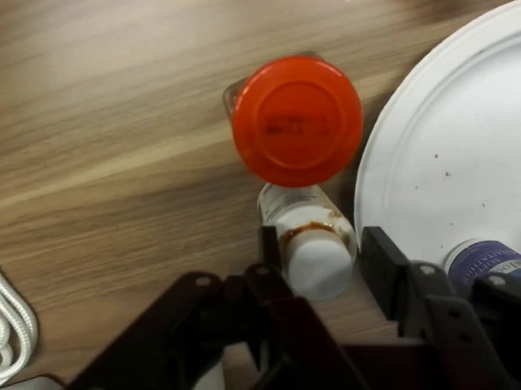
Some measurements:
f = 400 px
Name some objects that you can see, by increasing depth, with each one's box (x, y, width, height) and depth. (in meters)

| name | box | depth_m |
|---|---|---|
| red lid bottle | [232, 56, 131, 131] | 0.129 |
| small white bottle | [258, 184, 99, 117] | 0.153 |

